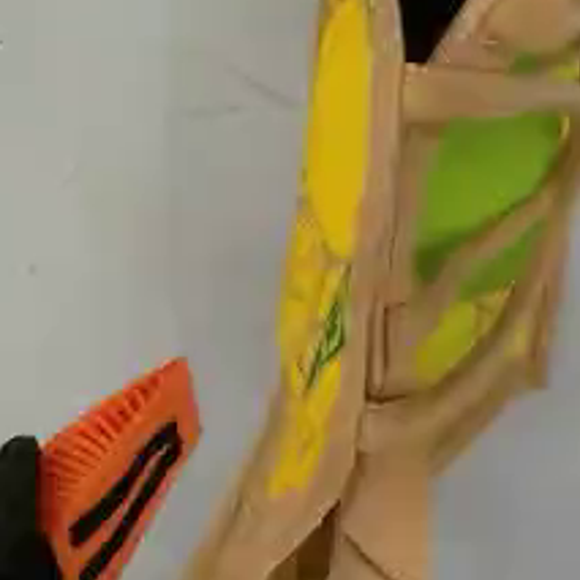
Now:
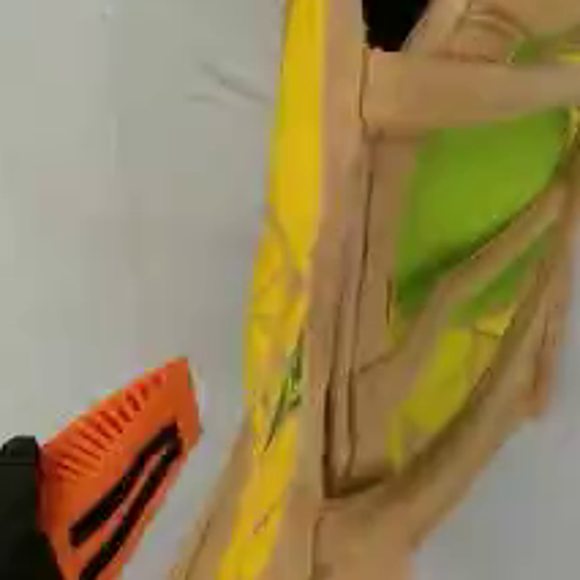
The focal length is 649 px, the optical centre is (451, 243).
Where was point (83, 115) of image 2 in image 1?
[138, 122]
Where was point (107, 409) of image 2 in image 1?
on the gripper
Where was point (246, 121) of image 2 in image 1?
[280, 127]
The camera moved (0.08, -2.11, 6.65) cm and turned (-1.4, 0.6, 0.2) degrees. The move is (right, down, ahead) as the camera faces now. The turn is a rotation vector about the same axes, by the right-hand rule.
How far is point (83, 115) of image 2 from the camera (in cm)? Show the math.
Same point in image 1: (138, 122)
Lens distortion: small
Corrected for the turn = (138, 122) rotated by (1.4, -0.6, -0.2) degrees = (128, 106)
Parallax in x = 128 - 83 = 45 px
Pixels from centre = 128 - 451 = -323 px
Depth = (focal length · move right - pixels from centre · move ahead) / parallax = (649 · 0.08 - (-323) · 6.65) / 45 = (51.92 - (-2147.95)) / 45 = 2199.87 / 45 = 48.9 cm
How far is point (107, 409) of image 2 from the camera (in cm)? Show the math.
Same point in image 1: it moves with the camera, so can't triangulate
Depth ≈ 14.9 cm
